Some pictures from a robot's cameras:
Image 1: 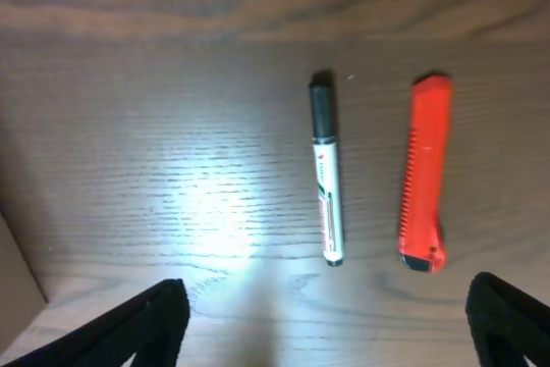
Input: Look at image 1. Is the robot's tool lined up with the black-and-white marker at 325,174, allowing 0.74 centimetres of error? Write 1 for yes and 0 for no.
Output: 0
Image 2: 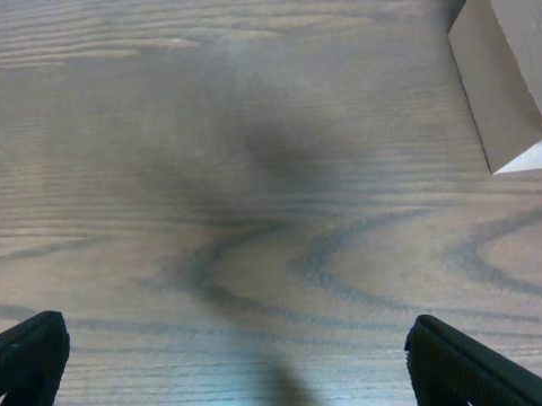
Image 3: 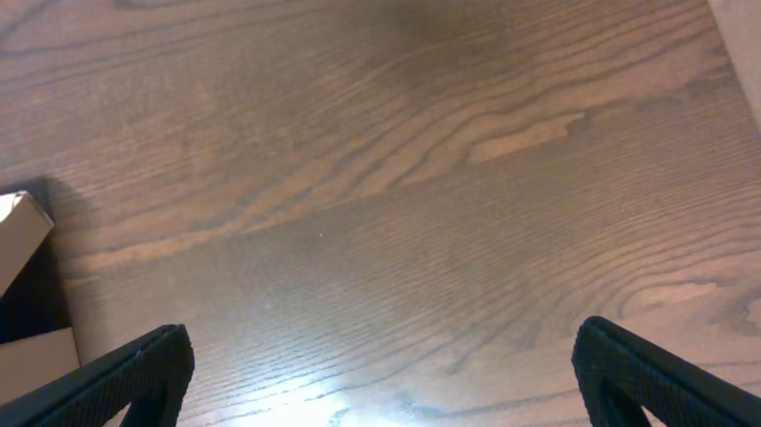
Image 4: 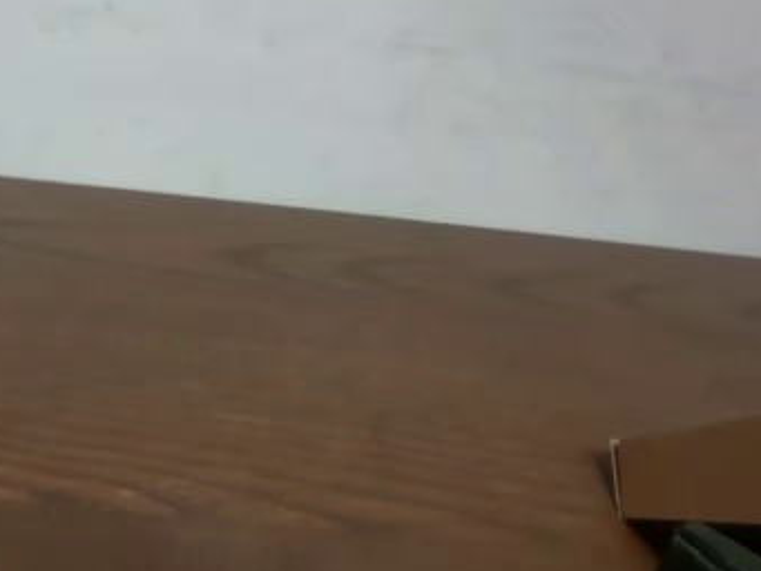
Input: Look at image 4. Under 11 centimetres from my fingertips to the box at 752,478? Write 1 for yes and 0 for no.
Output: 0
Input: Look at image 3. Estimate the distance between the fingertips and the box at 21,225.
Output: around 38.4 centimetres
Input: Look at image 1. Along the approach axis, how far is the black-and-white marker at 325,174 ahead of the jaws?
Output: around 13.4 centimetres
